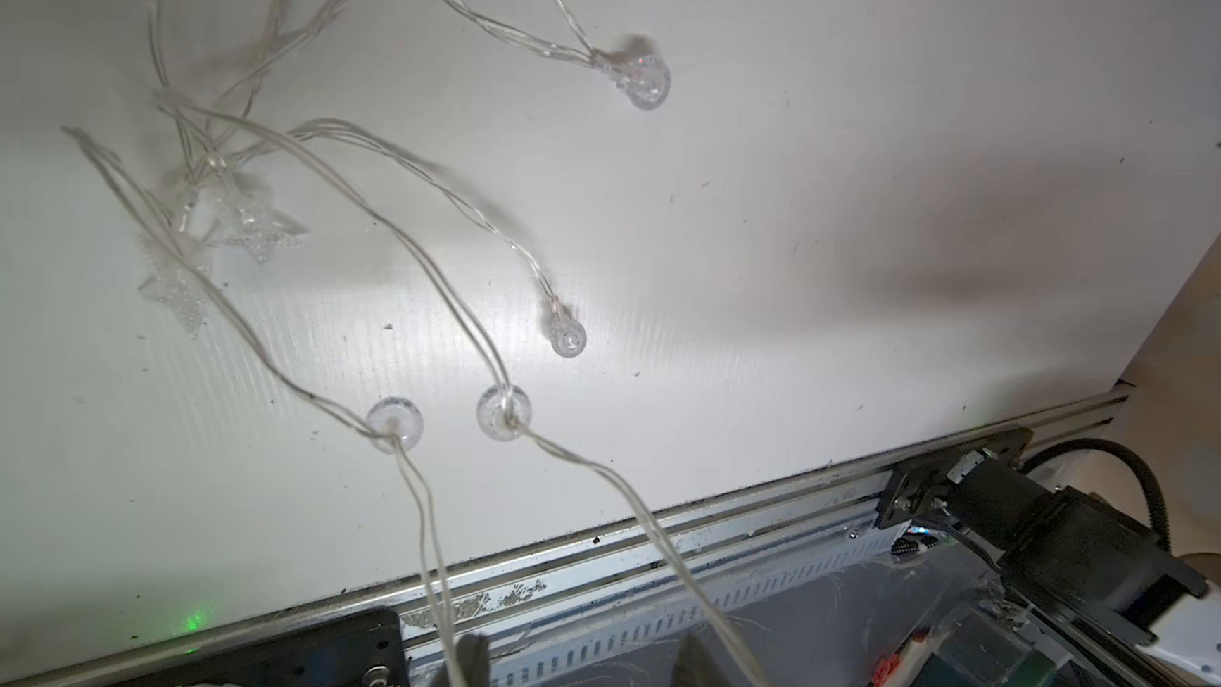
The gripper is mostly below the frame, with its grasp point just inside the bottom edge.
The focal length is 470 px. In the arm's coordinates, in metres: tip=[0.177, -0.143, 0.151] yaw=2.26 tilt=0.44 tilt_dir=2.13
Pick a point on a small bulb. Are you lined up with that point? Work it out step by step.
Small bulb: at (492, 419)
Spot straight below the gripper: (447, 362)
Offset right in the picture ≈ 0.017 m
Offset up in the picture ≈ -0.034 m
Picture right, in the arm's axes = (cos(yaw), sin(yaw)) = (cos(2.26), sin(2.26)) = (-0.636, 0.772)
Picture up, in the arm's axes = (-sin(yaw), cos(yaw)) = (-0.772, -0.636)
Move = offset right × picture right + offset up × picture up = 0.017 × (-0.636, 0.772) + (-0.034) × (-0.772, -0.636) = (0.015, 0.035) m
Goal = tip + move = (0.177, -0.143) + (0.015, 0.035) = (0.192, -0.108) m
Distance to move = √(0.015² + 0.035²) = 0.038 m
Lined up (within 0.02 m)? 0.038 ≥ 0.02, so no
